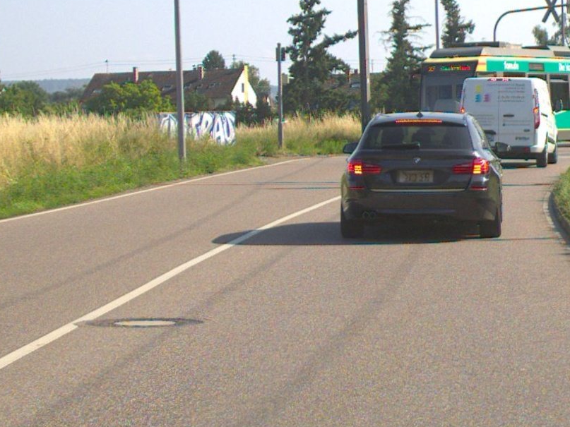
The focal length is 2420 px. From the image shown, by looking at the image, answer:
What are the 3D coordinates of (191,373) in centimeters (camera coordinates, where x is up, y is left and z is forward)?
(-91, 53, 1389)

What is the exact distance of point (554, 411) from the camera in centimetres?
1208

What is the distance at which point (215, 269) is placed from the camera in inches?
877

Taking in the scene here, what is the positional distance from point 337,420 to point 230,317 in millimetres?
5806

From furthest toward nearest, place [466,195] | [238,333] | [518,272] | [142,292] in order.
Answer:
[466,195]
[518,272]
[142,292]
[238,333]

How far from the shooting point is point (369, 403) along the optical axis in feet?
40.4

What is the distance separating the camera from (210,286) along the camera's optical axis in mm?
20476

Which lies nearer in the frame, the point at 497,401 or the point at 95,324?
the point at 497,401

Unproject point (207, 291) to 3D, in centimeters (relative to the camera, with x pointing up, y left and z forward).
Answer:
(-64, 64, 1988)

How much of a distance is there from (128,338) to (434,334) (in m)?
2.01

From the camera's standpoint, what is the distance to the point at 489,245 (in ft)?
83.1

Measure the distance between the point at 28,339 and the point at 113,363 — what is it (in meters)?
1.71

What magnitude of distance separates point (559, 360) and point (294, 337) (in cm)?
211

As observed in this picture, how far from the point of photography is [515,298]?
1882 centimetres

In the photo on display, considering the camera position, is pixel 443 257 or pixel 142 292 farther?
pixel 443 257

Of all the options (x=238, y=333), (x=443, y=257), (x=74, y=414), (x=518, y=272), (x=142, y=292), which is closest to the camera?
(x=74, y=414)

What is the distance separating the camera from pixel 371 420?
459 inches

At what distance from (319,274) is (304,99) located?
50.5 m

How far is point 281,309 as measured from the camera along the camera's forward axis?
18.1 metres

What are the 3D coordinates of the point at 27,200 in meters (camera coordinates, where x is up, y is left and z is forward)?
(0.18, 3.64, 34.40)

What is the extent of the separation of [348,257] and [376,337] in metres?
8.29

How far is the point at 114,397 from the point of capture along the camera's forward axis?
41.7 ft

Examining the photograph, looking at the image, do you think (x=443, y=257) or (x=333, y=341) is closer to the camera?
(x=333, y=341)
